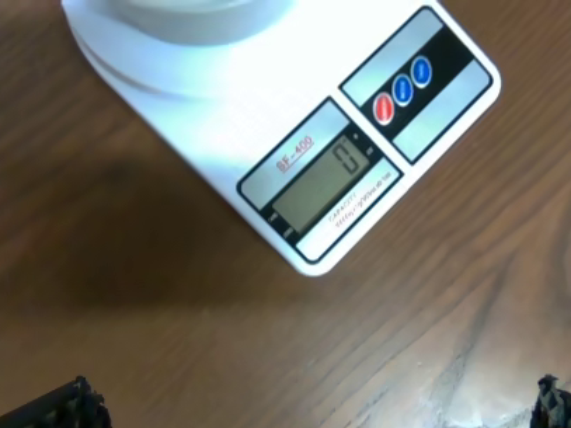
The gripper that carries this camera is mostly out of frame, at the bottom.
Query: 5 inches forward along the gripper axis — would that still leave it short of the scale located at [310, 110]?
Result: yes
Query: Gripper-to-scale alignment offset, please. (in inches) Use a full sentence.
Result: Aiming the tool tip at the scale without moving forward requires 0.2 inches to the left and 1.4 inches up.
